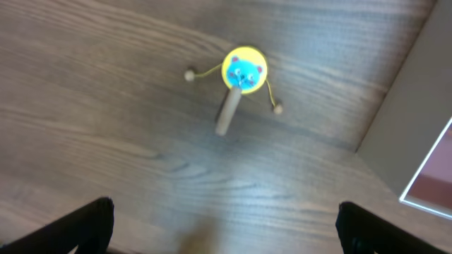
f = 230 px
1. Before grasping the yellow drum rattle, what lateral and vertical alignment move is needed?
Right: 19mm, then up: 23mm.
